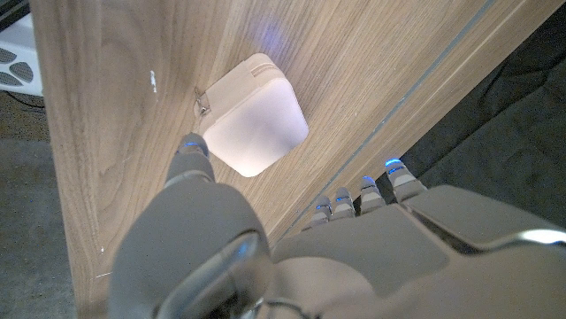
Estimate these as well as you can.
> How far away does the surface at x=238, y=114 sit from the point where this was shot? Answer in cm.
18.3
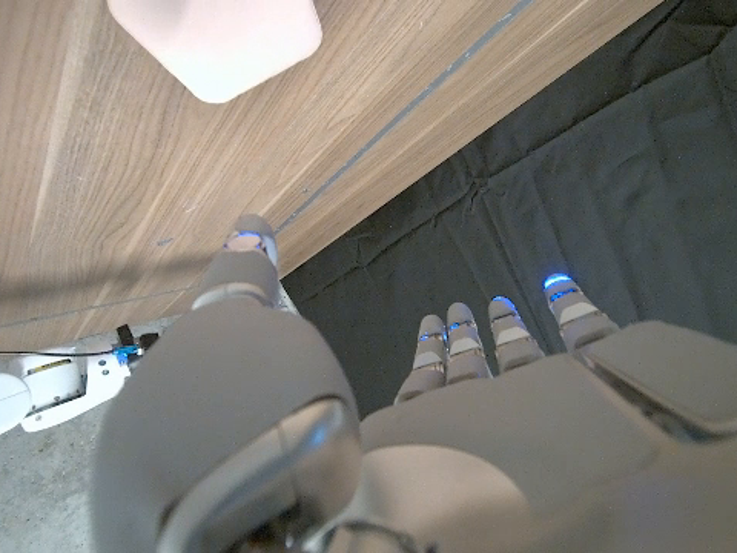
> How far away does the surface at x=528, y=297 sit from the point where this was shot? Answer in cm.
77.9
